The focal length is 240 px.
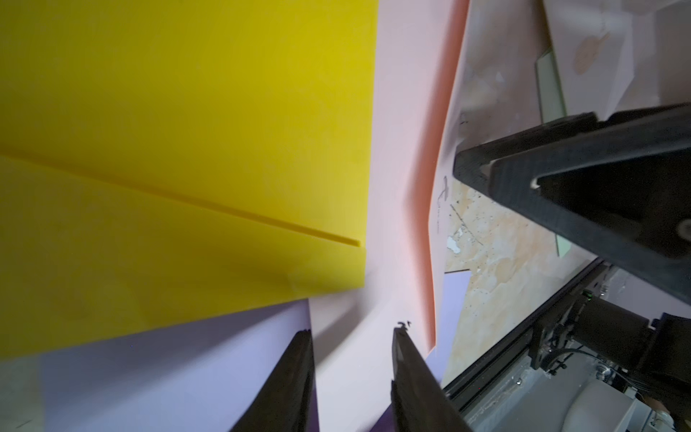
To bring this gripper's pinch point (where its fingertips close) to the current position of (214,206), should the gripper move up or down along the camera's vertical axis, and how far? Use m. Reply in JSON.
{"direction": "up", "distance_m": 0.051}

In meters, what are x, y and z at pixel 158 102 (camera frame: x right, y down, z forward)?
(-0.054, -0.028, 0.069)

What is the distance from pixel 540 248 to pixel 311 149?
27.4 cm

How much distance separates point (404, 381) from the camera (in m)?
0.073

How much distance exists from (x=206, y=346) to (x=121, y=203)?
0.203ft

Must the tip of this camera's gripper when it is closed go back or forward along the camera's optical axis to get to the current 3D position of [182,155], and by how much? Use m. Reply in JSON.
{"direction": "back", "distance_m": 0.020}

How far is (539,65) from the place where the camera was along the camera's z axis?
16.9 centimetres

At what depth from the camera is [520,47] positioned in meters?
0.154

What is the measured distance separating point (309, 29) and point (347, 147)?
39 mm

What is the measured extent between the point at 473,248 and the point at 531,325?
0.190m

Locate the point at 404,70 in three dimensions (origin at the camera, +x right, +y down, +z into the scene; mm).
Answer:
(23, -54, 101)

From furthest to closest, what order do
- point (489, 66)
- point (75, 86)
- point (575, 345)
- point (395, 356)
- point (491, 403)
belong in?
1. point (575, 345)
2. point (491, 403)
3. point (489, 66)
4. point (395, 356)
5. point (75, 86)

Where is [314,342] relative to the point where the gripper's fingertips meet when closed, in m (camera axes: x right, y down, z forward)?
(-0.017, 0.014, 0.028)

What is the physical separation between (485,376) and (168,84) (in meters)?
0.333

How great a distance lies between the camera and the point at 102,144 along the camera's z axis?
0.066 meters

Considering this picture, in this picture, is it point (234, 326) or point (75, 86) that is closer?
point (75, 86)

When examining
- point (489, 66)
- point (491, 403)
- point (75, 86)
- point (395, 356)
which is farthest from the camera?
point (491, 403)

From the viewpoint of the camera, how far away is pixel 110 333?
7.9 centimetres

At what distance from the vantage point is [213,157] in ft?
0.260

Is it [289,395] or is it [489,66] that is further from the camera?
[489,66]

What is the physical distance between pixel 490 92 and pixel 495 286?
0.514ft

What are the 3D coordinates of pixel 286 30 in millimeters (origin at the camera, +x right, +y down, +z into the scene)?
(-20, -52, 77)

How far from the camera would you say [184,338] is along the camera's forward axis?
0.308 feet

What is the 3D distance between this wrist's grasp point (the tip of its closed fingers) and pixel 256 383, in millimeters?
56

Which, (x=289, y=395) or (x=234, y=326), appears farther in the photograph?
(x=234, y=326)

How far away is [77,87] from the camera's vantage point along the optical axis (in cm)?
6.1

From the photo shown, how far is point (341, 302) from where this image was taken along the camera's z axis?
0.126 m
